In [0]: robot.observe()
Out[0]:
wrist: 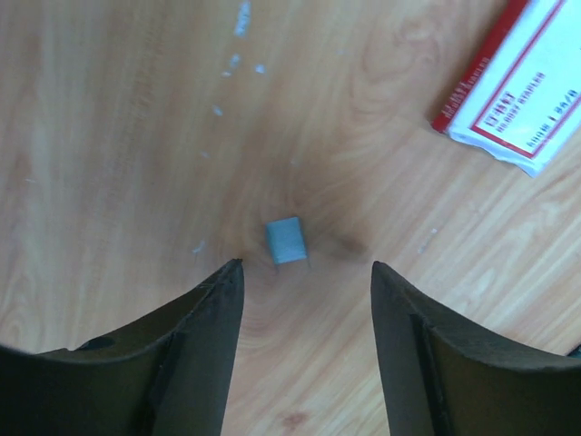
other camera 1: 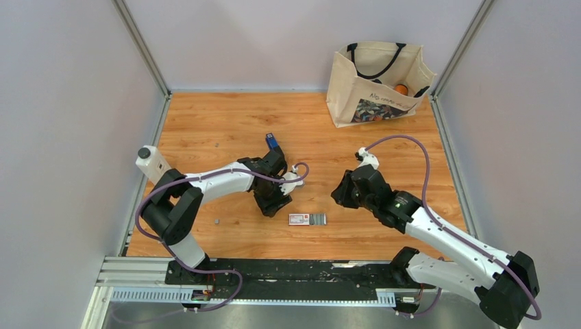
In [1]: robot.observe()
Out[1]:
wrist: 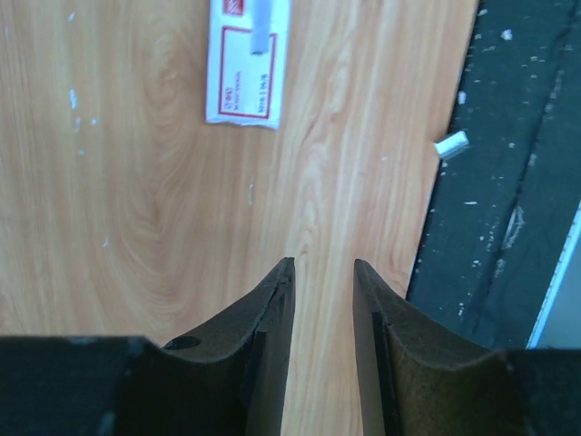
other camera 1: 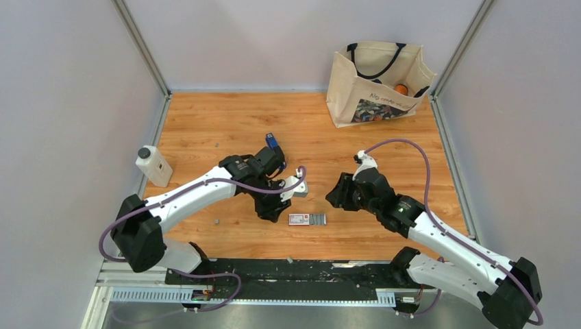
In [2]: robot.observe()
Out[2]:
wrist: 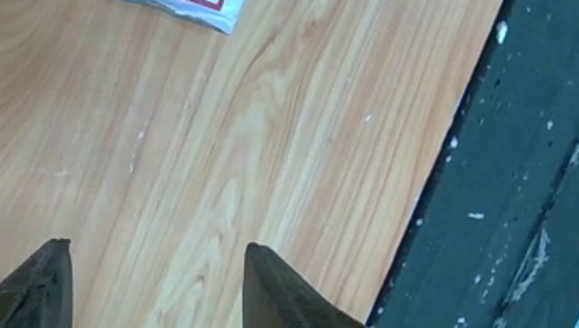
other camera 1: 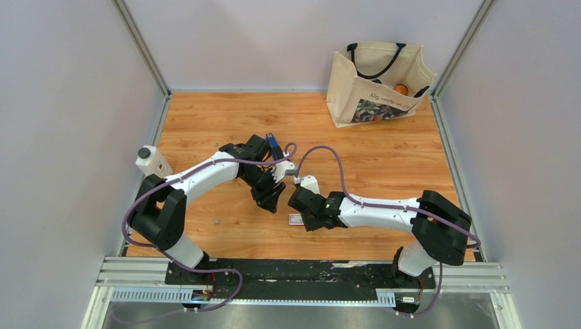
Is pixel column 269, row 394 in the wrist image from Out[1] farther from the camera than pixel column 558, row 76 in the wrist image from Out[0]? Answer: no
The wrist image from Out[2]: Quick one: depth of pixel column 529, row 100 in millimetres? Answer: 294 millimeters
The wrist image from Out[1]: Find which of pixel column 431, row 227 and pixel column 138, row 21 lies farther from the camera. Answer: pixel column 431, row 227
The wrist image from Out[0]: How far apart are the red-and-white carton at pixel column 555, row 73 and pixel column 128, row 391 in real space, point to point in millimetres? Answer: 128 millimeters
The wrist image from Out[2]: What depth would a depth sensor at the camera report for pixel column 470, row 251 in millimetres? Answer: 306 millimeters
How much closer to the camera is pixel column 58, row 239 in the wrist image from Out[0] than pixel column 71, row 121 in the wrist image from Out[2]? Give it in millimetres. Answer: 55 millimeters
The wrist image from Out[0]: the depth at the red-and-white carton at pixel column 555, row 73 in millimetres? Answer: 107 millimeters
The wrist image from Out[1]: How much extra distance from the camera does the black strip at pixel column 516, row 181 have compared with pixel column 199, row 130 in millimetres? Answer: 34 millimeters
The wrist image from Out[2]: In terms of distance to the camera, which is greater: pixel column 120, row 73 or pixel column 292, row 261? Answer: pixel column 292, row 261
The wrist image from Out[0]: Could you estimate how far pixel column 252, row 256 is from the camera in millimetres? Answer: 151 millimeters
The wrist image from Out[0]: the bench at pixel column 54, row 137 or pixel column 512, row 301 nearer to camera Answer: the bench at pixel column 54, row 137
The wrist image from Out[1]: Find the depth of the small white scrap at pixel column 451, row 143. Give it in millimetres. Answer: 241 millimeters
